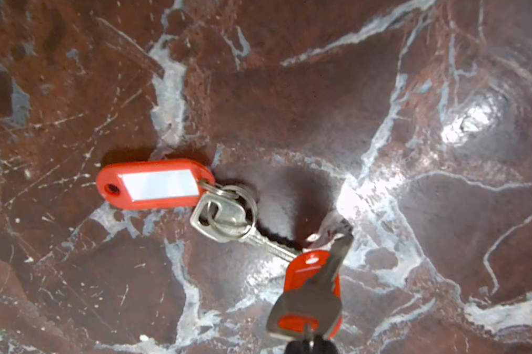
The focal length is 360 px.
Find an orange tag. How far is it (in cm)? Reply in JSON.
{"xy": [135, 184], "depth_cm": 14.7}
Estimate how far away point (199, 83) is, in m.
0.134
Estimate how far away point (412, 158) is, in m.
0.141
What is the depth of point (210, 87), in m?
0.135
